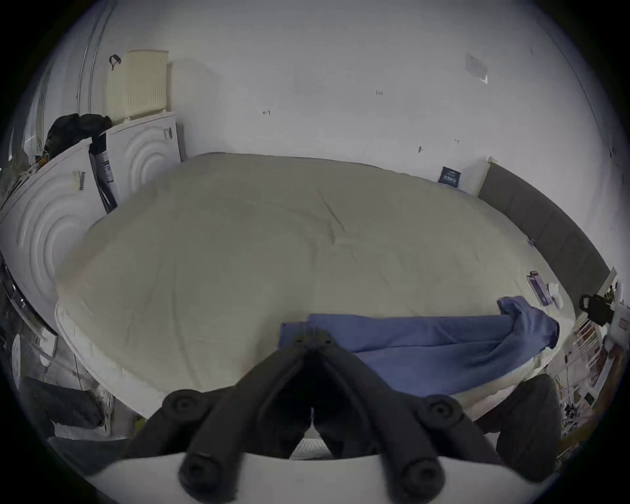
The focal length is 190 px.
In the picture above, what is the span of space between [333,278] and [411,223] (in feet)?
1.101

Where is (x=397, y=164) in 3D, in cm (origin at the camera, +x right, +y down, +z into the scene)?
(53.7, -57.5, 105.6)

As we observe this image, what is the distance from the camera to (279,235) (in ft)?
1.259

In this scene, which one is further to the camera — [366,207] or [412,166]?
[412,166]

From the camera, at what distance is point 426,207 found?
0.621 meters

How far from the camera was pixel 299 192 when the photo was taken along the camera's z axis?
0.559 m

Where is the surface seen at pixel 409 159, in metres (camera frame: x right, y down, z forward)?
(0.614, -0.609, 1.021)

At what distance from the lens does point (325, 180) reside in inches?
26.72

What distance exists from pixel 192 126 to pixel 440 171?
1749 mm

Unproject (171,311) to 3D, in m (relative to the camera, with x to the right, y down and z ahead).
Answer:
(-0.228, 0.093, 0.228)

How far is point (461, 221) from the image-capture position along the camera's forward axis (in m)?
0.583

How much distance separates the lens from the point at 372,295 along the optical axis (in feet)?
0.958

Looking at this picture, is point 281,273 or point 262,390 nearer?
point 262,390

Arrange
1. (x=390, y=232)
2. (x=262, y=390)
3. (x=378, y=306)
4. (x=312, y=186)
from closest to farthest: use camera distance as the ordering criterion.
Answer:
1. (x=262, y=390)
2. (x=378, y=306)
3. (x=390, y=232)
4. (x=312, y=186)

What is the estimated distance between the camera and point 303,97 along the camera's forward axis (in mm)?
823

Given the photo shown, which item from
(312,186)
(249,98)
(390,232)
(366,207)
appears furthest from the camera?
(249,98)

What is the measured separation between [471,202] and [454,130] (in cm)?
51.9

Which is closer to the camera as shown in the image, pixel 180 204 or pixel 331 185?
pixel 180 204

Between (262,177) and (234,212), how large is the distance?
27.6 centimetres

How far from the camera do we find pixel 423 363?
20.3 centimetres

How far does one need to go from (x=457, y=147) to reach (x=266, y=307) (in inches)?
58.03

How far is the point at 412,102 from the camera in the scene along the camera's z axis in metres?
0.774

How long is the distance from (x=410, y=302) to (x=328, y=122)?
1061 millimetres
